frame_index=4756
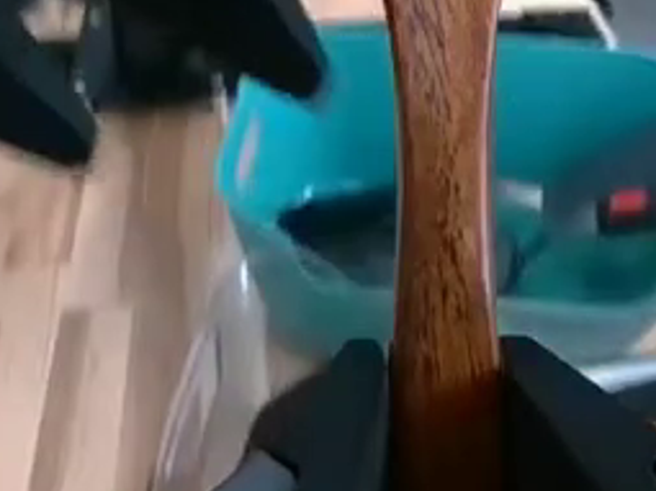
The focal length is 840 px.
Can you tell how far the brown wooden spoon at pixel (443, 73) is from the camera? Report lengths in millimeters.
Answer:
91
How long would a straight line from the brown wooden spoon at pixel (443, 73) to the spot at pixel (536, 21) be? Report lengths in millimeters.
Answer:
705
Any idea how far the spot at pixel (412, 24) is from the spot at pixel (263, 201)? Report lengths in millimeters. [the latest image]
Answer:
420
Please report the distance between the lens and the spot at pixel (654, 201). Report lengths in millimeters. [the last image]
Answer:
427
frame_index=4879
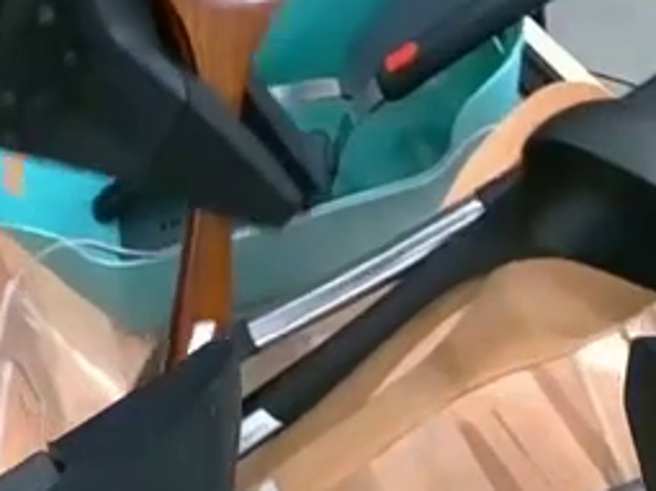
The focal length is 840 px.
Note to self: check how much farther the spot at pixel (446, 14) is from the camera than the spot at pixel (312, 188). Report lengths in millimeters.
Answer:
185
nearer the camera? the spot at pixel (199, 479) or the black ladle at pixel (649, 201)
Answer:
spot at pixel (199, 479)
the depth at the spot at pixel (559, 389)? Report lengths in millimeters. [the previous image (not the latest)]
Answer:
86
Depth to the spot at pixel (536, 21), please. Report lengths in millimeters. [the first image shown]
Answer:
748
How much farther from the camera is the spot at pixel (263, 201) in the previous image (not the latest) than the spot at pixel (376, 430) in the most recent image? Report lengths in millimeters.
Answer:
183
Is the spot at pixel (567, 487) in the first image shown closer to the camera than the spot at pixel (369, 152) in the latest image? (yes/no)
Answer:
Yes.
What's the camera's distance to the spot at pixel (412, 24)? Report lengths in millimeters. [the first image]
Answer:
91
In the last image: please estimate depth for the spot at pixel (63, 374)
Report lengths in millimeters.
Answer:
470
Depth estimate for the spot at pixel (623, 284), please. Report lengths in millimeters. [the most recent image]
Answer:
287
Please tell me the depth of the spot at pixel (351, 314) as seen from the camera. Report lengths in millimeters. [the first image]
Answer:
432
